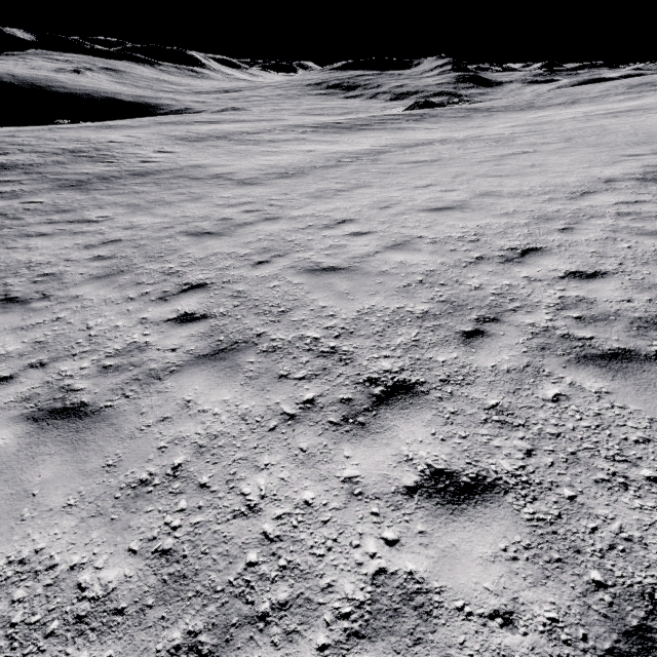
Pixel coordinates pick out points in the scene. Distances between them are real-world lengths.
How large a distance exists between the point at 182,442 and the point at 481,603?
2607 mm

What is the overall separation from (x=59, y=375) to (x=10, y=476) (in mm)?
1458

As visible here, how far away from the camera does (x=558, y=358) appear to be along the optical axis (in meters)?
3.46

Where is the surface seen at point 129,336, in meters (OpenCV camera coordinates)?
(-2.84, 0.11, 4.70)

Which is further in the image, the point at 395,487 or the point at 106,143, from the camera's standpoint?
the point at 106,143

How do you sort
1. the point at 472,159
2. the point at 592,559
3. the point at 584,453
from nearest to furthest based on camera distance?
1. the point at 592,559
2. the point at 584,453
3. the point at 472,159

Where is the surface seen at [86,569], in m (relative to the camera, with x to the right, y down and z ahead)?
(-1.69, 1.69, 2.30)

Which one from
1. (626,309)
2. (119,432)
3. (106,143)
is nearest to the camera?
(119,432)

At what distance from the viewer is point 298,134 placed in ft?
88.1

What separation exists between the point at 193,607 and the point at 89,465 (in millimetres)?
1674

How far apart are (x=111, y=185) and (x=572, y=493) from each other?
1684 cm

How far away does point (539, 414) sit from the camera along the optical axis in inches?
115

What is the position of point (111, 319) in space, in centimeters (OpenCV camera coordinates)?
(-340, -14, 514)

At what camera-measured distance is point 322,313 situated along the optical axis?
15.4ft

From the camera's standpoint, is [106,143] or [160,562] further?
[106,143]

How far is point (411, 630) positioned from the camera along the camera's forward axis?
1.86 meters

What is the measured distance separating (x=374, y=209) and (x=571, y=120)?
25.5 metres

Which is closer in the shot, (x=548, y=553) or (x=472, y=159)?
(x=548, y=553)

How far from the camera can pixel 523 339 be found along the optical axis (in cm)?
378

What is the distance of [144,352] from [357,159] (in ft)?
51.5

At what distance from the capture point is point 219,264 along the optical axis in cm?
657

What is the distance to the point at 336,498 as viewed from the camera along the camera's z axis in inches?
99.2

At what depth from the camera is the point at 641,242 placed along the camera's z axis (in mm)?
5449
